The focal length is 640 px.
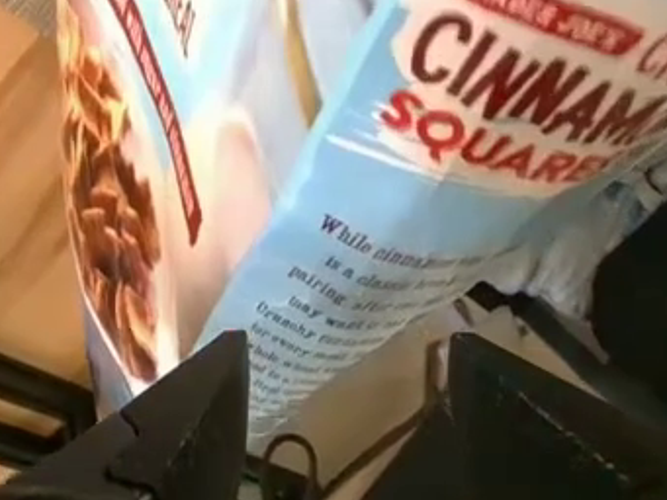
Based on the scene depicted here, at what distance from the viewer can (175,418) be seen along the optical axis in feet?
0.24

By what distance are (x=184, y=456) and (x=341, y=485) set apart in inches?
93.38

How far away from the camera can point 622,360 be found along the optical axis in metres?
0.79

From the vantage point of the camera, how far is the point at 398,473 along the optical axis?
2.21 metres

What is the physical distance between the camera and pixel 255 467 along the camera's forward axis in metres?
0.59

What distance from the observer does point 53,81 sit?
32.2cm

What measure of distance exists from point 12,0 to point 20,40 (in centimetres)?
1.9

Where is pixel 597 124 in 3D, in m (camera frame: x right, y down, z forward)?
(0.030, -0.015, 0.075)

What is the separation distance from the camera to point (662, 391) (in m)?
0.75

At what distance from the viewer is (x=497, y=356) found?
0.10m

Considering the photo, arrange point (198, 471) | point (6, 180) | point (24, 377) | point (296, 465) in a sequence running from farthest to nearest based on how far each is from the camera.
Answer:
point (296, 465), point (24, 377), point (6, 180), point (198, 471)

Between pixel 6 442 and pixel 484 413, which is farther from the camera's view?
pixel 6 442

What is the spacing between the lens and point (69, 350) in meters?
0.43

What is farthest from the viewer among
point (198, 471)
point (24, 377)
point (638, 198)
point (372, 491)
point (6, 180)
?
point (372, 491)

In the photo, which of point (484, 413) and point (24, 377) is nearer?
point (484, 413)

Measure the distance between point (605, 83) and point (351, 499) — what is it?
8.127 feet

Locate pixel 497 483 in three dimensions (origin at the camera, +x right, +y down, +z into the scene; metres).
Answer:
(0.022, 0.032, 0.088)

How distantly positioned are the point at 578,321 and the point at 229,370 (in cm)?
85.9

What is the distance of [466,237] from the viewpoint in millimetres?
94

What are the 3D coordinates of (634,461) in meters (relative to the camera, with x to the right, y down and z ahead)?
(0.030, 0.021, 0.065)

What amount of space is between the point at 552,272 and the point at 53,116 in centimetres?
68.6

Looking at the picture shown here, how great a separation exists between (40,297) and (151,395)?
357 mm

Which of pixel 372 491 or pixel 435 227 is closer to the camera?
pixel 435 227
